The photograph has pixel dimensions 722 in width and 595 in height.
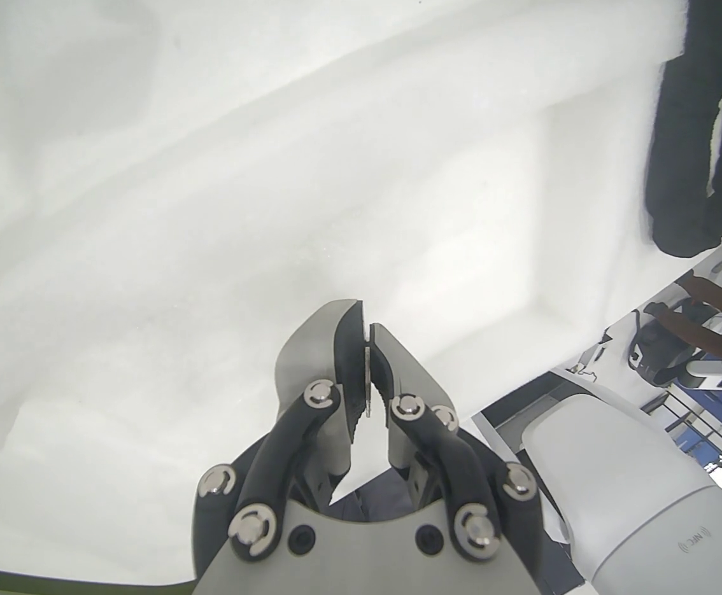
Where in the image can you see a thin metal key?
(368, 382)

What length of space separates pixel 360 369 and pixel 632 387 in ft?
13.13

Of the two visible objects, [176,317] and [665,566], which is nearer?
[176,317]

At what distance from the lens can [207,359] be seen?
0.13 meters

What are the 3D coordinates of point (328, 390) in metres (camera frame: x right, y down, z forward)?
(-0.010, 0.028, 0.090)

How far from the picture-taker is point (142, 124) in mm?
92

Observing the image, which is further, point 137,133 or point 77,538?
point 77,538

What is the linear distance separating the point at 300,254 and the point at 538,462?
516 mm

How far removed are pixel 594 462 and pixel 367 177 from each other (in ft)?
1.66

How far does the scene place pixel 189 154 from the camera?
0.10 meters

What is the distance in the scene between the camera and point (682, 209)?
0.596ft

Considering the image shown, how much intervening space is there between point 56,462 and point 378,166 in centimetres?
20.2

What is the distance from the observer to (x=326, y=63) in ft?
0.33

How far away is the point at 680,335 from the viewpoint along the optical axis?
2.22m

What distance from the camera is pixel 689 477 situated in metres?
0.32

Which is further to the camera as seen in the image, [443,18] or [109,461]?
[109,461]

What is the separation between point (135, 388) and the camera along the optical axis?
0.12 meters

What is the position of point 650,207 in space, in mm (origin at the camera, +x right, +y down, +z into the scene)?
(192, -61, 193)
